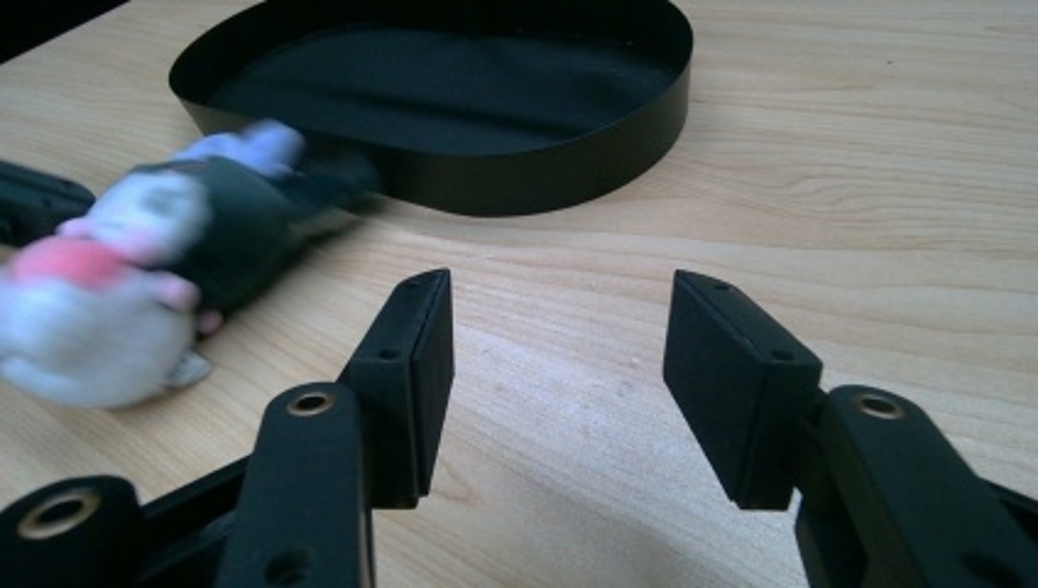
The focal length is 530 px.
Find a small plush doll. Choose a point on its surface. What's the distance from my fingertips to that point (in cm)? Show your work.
Where the fingertips would meet: pixel (560, 324), depth: about 11.2 cm
Small plush doll: pixel (192, 233), depth: about 17.3 cm
Forward = object depth - fingertip depth = 17.3 - 11.2 = 6.1 cm
Right of the fingertips: about -11.5 cm
Down from the fingertips: about -2.6 cm
Total distance = sqrt(forward^2 + right^2 + down^2) = sqrt(6.1^2 + (-11.5)^2 + (-2.6)^2) = 13.3 cm
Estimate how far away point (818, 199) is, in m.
0.191
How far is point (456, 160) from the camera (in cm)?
19.6
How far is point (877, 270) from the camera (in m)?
0.167
